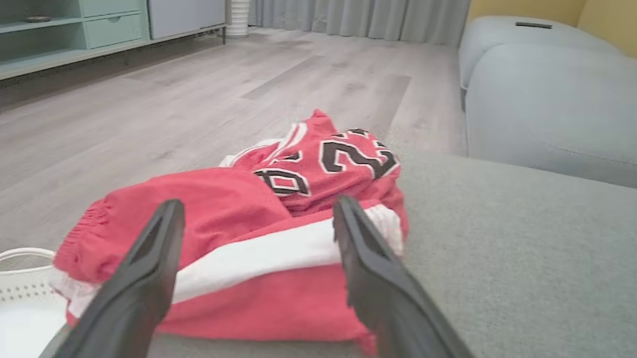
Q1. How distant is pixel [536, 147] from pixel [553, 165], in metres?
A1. 0.04 m

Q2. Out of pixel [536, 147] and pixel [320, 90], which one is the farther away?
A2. pixel [320, 90]

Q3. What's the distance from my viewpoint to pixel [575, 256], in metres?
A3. 0.34 m

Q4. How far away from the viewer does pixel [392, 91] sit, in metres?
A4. 2.16 m

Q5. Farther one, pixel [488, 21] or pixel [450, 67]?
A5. pixel [450, 67]

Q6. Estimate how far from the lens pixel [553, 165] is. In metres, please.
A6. 0.70 m

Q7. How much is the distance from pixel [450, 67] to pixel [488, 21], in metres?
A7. 0.60 m

